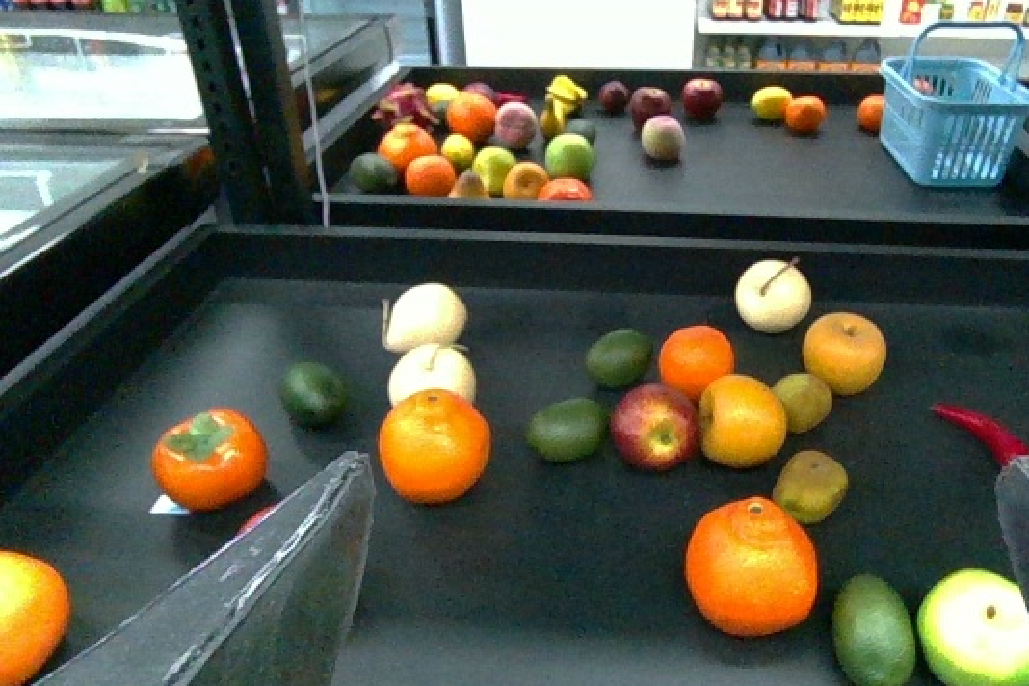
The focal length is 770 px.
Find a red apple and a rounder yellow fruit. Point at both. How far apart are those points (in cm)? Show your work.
Red apple: pixel (652, 422), depth ≈ 67.7 cm
Rounder yellow fruit: pixel (742, 417), depth ≈ 67.6 cm
Offset in the image plane ≈ 8.0 cm
Depth offset = 67.7 - 67.6 = 0.1 cm
Total distance = √(offset in the image plane² + depth offset²) = √(8.0² + 0.1²) = 8.0 cm
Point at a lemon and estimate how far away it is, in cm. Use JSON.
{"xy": [767, 101], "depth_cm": 152.7}
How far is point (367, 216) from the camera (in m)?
1.047
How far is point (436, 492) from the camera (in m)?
0.641
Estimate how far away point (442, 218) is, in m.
1.042
